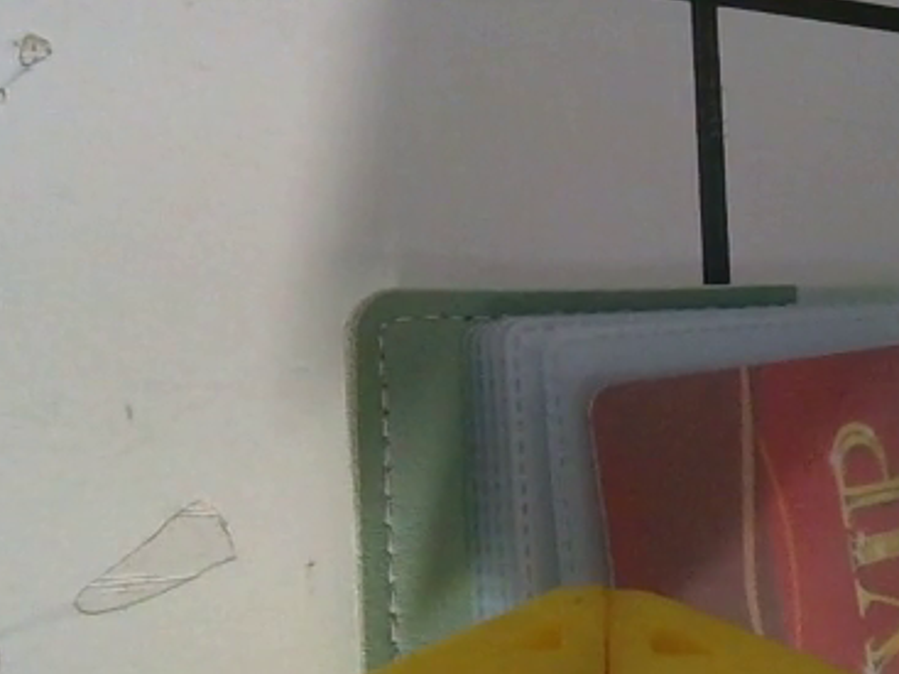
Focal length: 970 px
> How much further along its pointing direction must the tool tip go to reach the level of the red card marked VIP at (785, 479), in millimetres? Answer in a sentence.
I'd say 19 mm.
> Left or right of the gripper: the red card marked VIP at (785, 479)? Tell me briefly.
Right, that's it.
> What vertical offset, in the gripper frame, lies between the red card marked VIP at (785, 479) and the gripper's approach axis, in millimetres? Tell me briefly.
A correction of 4 mm up.
